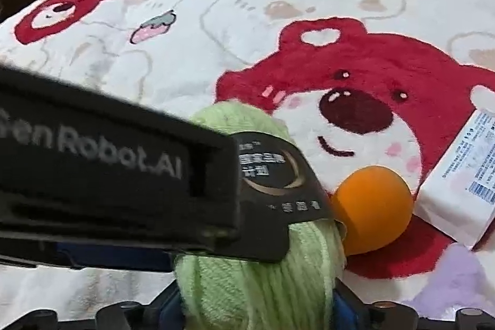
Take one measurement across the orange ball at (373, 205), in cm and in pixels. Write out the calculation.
Physical size: about 4.0 cm
Edge pixels: (362, 168), (385, 246)
Size in the image = sqrt((385 - 362)^2 + (246 - 168)^2) = 81 px
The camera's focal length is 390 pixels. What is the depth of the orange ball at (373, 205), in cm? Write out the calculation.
Depth = focal length * physical size / size in the image = 390 * 4.0 / 81 = 19.3 cm
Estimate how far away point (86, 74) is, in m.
0.37
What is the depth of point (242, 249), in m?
0.12
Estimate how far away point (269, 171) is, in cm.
15.0
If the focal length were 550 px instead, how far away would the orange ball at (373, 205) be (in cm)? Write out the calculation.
Depth = focal length * physical size / size in the image = 550 * 4.0 / 81 = 27.2 cm
